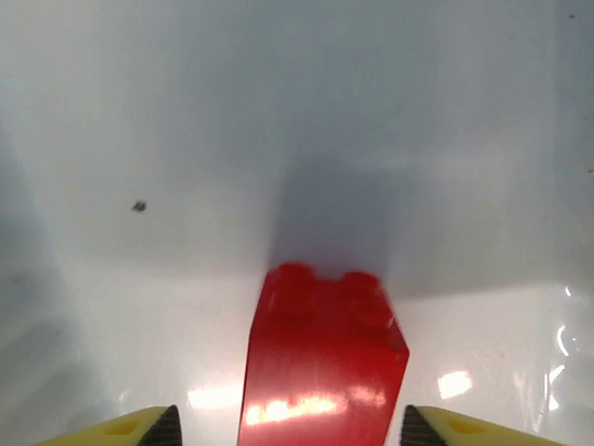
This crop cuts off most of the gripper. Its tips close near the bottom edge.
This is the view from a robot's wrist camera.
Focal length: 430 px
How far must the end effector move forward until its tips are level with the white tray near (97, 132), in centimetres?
4.1
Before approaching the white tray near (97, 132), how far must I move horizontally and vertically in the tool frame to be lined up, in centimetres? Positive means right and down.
-4.8, -5.6
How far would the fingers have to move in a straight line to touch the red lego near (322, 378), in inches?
0.6
